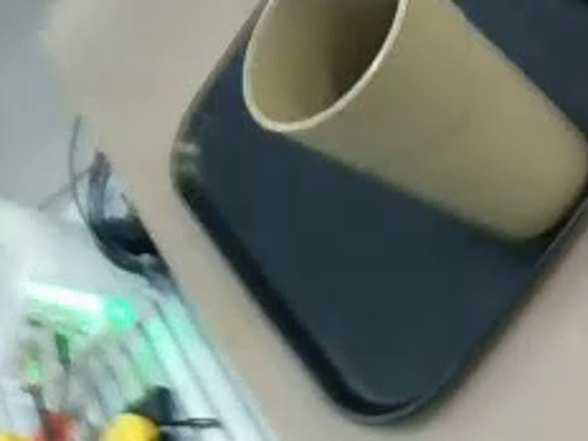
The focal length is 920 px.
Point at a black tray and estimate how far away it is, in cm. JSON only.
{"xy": [389, 323], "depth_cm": 49.4}
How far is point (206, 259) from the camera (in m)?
0.624
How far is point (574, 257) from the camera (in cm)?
43.2
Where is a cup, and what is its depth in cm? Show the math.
Location: (513, 168)
Edge pixels: (352, 168), (484, 36)
Size in the image = √((484 − 352)² + (168 − 36)²) = 187 px
True size ≈ 7.6 cm
Depth = focal length × true size / size in the image = 920 × 7.6 / 187 = 37.4 cm
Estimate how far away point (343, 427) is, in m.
0.496
